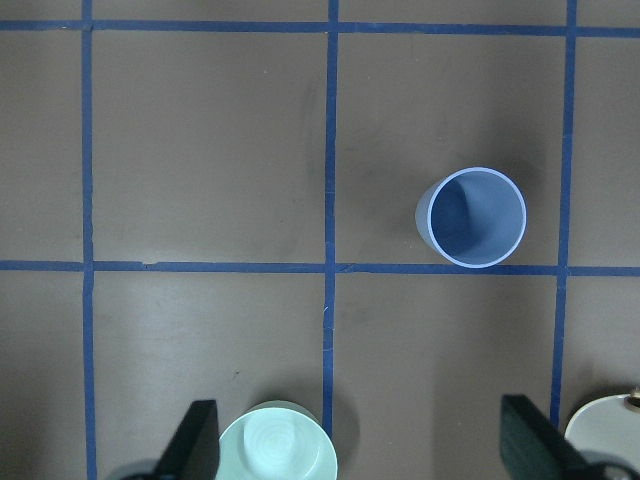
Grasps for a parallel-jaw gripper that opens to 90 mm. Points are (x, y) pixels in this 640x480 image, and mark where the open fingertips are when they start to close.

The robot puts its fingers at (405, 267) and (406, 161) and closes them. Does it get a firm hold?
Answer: No

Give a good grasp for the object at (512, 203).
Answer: [[461, 269], [469, 164]]

